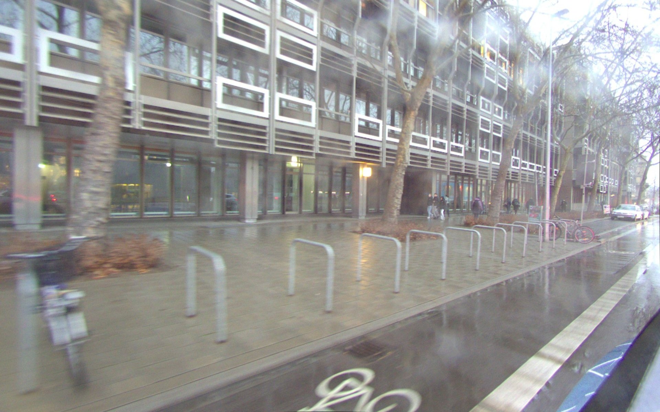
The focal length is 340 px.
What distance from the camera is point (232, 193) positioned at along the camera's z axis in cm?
2157

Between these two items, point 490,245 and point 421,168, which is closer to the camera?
point 490,245

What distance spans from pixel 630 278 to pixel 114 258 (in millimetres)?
9990

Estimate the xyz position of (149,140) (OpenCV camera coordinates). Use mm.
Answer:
(-6846, -2319, 13286)

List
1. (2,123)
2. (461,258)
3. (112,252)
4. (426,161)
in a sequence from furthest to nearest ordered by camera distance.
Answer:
(426,161), (2,123), (461,258), (112,252)

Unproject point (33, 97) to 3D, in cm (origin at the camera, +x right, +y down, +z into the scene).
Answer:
(-762, -262, 891)

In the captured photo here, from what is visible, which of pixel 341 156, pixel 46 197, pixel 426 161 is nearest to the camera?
pixel 46 197

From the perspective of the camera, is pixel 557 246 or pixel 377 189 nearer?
pixel 557 246

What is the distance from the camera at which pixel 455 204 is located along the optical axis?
2768 centimetres

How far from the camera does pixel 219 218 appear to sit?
1592 cm

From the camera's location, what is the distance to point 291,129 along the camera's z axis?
1476 cm

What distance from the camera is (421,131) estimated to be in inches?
1014

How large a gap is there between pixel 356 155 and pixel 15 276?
14.2 m

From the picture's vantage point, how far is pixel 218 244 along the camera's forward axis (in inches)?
359

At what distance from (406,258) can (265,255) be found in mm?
3345

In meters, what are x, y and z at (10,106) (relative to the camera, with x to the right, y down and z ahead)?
(-8.74, -2.54, 9.46)

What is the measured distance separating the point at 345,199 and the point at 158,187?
13533 mm

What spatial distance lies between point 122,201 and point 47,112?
22578 millimetres

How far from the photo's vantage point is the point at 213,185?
686 inches

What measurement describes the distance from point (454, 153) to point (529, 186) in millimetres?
18721

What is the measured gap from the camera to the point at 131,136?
12.5 m

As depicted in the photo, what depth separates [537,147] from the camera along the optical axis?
37735 millimetres

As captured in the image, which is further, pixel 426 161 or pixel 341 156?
pixel 426 161
